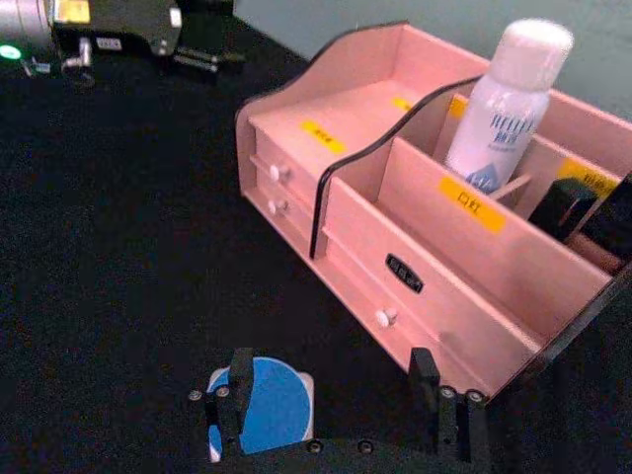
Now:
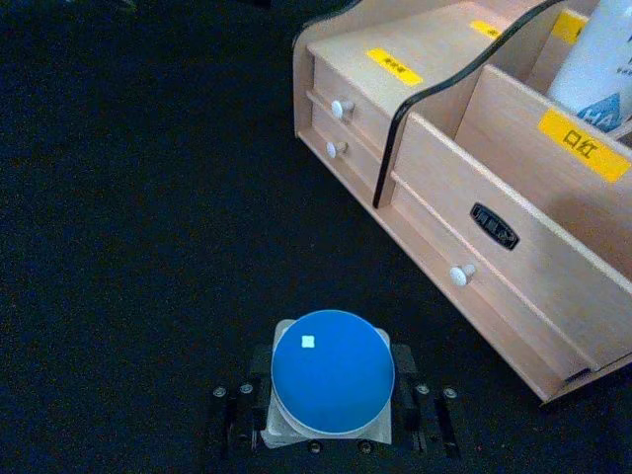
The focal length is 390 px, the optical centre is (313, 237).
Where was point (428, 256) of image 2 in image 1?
[358, 301]
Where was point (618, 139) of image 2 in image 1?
[497, 199]
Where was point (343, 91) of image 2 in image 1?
[279, 157]
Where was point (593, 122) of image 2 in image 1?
[479, 185]
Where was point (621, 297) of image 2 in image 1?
[498, 330]
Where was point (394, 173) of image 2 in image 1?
[325, 228]
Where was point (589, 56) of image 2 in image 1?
[468, 135]
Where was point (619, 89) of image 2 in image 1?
[492, 161]
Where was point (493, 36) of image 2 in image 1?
[405, 111]
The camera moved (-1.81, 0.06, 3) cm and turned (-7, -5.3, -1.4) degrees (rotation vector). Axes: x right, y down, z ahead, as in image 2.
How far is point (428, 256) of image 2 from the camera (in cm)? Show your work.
Same point in image 1: (358, 301)
Lens distortion: small
Corrected for the turn = (358, 301) rotated by (7, 5.3, 1.4) degrees = (393, 255)
Disparity in x = 393 - 428 = -35 px
Pixels from centre = 393 - 313 = 80 px
Depth = (focal length × move right - pixels from centre × move ahead) / disparity = (390 × (-1.81) - 80 × 3) / (-35) = (-705.9 - 240) / (-35) = -945.9 / (-35) = 27.0 cm
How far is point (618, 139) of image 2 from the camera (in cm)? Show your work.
Same point in image 1: (497, 199)
Lens distortion: small
Corrected for the turn = (497, 199) rotated by (7, 5.3, 1.4) degrees = (549, 152)
Disparity in x = 549 - 618 = -69 px
Pixels from centre = 549 - 313 = 236 px
Depth = (focal length × move right - pixels from centre × move ahead) / disparity = (390 × (-1.81) - 236 × 3) / (-69) = (-705.9 - 708) / (-69) = -1413.9 / (-69) = 20.5 cm
